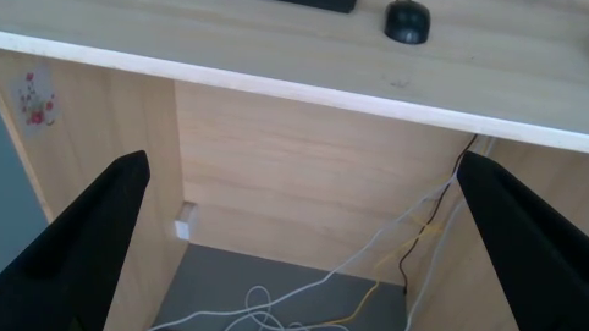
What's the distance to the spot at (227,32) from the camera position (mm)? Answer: 409 mm
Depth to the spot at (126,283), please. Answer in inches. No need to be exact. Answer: 34 in
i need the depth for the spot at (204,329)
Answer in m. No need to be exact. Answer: 1.11 m
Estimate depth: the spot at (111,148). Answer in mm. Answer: 675 mm
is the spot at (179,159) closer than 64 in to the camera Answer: yes
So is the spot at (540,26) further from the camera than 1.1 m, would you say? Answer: no
